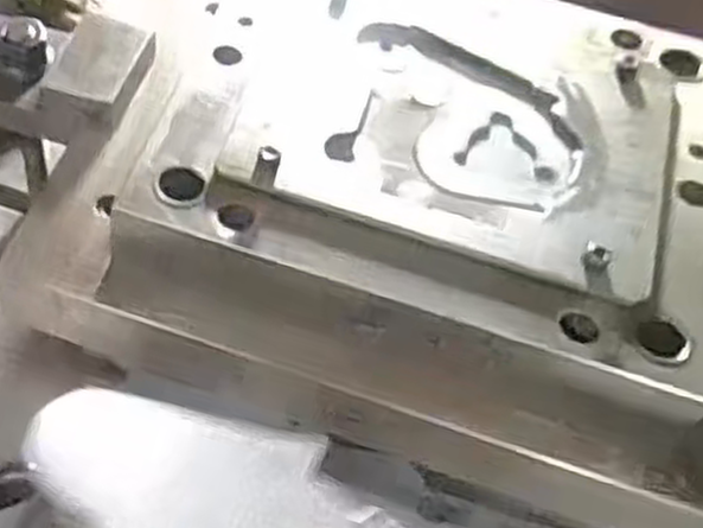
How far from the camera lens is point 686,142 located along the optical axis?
614mm

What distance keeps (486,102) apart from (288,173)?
0.141 m

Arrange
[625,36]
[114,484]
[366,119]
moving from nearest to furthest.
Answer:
[114,484] < [366,119] < [625,36]

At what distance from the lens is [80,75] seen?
0.582 meters

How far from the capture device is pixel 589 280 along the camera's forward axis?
52.3 centimetres

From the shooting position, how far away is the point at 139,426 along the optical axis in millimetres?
396

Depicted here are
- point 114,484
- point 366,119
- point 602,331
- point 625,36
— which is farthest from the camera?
point 625,36

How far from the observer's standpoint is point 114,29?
0.628m

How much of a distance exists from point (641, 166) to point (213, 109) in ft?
0.802

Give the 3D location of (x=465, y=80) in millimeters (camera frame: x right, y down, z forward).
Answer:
(64, -111, 610)

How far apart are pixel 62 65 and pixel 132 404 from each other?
0.918ft

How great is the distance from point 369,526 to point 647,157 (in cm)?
29.8

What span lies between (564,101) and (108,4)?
510mm

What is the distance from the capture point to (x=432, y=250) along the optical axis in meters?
0.524

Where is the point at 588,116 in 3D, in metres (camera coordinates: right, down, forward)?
(0.134, -0.084, 0.603)

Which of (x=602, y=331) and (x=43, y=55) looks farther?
(x=43, y=55)

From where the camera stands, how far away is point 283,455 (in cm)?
40.0

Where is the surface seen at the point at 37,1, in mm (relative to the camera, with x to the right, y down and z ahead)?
(-258, -217, 752)

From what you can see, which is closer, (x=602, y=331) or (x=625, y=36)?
(x=602, y=331)

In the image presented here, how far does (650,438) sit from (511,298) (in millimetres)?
102

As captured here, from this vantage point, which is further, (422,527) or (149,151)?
(422,527)

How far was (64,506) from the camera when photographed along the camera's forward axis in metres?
0.384

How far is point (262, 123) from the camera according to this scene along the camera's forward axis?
0.548 m
